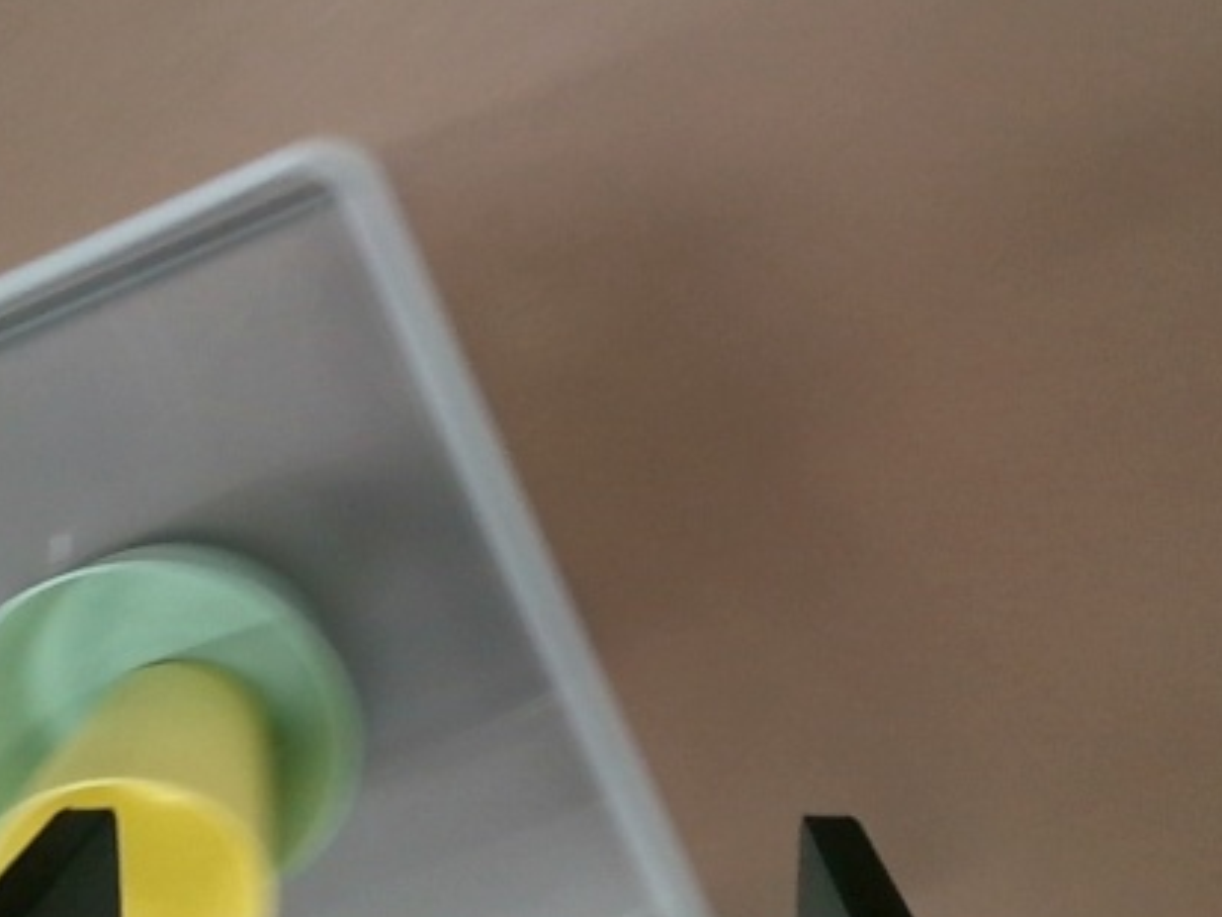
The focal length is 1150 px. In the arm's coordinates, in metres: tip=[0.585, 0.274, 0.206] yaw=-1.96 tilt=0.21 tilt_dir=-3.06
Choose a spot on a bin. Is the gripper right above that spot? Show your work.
Bin: at (499, 476)
Where the gripper would land: (441, 414)
Error right in the image ~ 0.019 m
Error up in the image ~ -0.022 m
Image right, in the arm's axes = (cos(yaw), sin(yaw)) = (cos(-1.96), sin(-1.96)) = (-0.379, -0.925)
Image up, in the arm's axes = (-sin(yaw), cos(yaw)) = (0.925, -0.379)
Move = error right * image right + error up * image up = 0.019 * (-0.379, -0.925) + (-0.022) * (0.925, -0.379) = (-0.028, -0.009) m
New position = tip + move = (0.585, 0.274) + (-0.028, -0.009) = (0.557, 0.265) m
Distance to move = sqrt((-0.028)**2 + (-0.009)**2) = 0.029 m
Lined up (within 0.02 m)? 0.029 >= 0.02, so no
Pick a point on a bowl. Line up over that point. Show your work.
Bowl: at (87, 654)
Where the gripper would land: (441, 414)
Error right in the image ~ -0.112 m
Error up in the image ~ -0.064 m
Image right, in the arm's axes = (cos(yaw), sin(yaw)) = (cos(-1.96), sin(-1.96)) = (-0.379, -0.925)
Image up, in the arm's axes = (-sin(yaw), cos(yaw)) = (0.925, -0.379)
Move = error right * image right + error up * image up = -0.112 * (-0.379, -0.925) + (-0.064) * (0.925, -0.379) = (-0.017, 0.128) m
New position = tip + move = (0.585, 0.274) + (-0.017, 0.128) = (0.568, 0.402) m
Distance to move = sqrt((-0.017)**2 + 0.128**2) = 0.129 m
Lined up before moving (within 0.02 m)? 0.129 >= 0.02, so no
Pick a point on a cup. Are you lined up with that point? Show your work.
Cup: at (143, 847)
Where the gripper would land: (441, 414)
Error right in the image ~ -0.073 m
Error up in the image ~ -0.065 m
Image right, in the arm's axes = (cos(yaw), sin(yaw)) = (cos(-1.96), sin(-1.96)) = (-0.379, -0.925)
Image up, in the arm's axes = (-sin(yaw), cos(yaw)) = (0.925, -0.379)
Move = error right * image right + error up * image up = -0.073 * (-0.379, -0.925) + (-0.065) * (0.925, -0.379) = (-0.032, 0.092) m
New position = tip + move = (0.585, 0.274) + (-0.032, 0.092) = (0.553, 0.366) m
Distance to move = sqrt((-0.032)**2 + 0.092**2) = 0.097 m
Lined up (within 0.02 m)? 0.097 >= 0.02, so no
